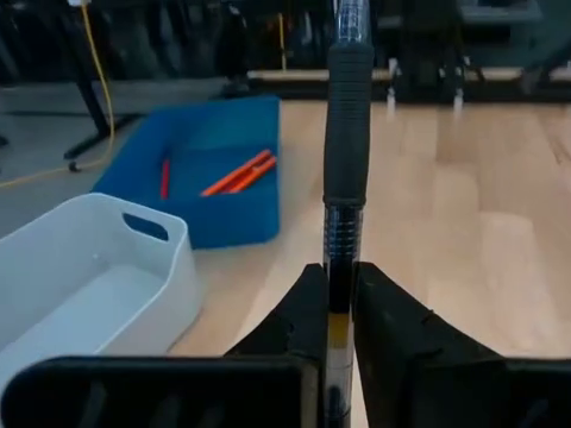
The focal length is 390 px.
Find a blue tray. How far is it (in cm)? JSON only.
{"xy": [212, 134], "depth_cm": 56.9}
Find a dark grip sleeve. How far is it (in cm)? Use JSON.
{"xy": [350, 58], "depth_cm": 8.6}
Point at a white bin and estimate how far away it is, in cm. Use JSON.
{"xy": [82, 287], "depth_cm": 35.8}
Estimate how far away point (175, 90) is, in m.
3.365
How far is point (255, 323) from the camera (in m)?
0.311
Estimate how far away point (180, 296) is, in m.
0.291
